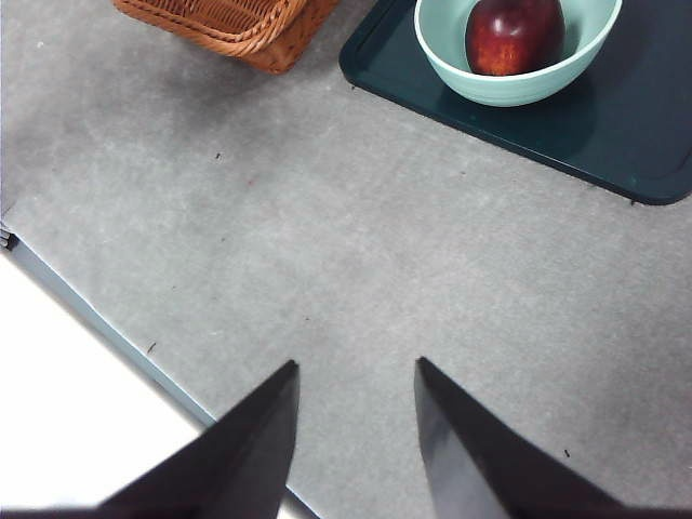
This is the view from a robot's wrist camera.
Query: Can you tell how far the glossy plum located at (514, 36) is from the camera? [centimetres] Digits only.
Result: 29.2
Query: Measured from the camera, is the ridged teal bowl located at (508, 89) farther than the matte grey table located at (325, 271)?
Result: No.
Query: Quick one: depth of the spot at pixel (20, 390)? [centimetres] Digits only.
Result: 36.6
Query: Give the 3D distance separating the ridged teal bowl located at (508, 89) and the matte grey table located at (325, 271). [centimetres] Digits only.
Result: 16.0
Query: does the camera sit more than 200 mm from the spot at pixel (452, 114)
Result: Yes.
